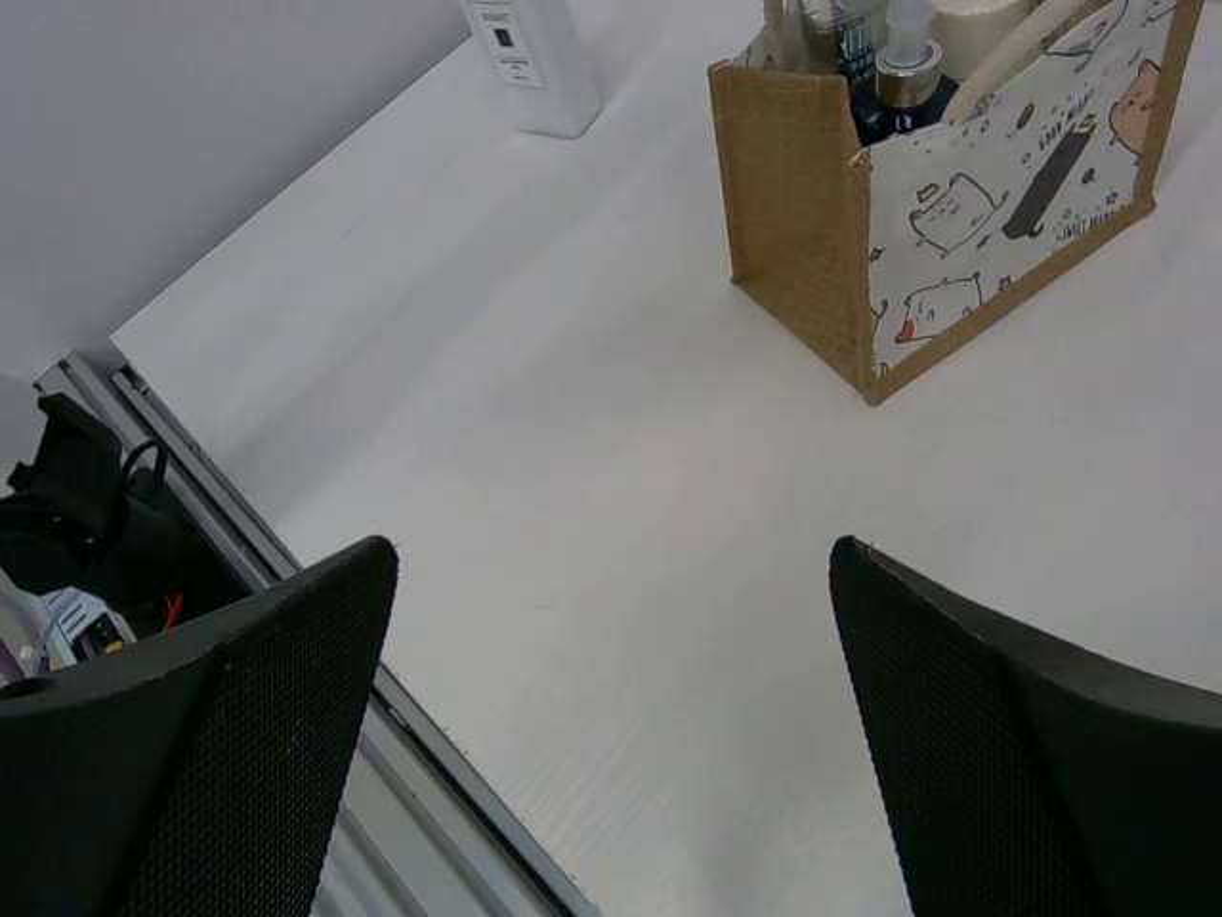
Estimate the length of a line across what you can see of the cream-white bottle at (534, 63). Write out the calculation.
Real size ≈ 7.2 cm
Endpoints: (499, 76), (581, 46)
Size in the image = √((581 - 499)² + (76 - 46)²) = 87 px
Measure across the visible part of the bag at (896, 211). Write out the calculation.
Real size ≈ 24.3 cm
Endpoints: (728, 229), (1152, 185)
Size in the image = √((1152 - 728)² + (229 - 185)²) = 426 px
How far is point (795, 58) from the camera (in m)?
0.359
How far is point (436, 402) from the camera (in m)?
0.520
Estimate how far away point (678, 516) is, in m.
0.423
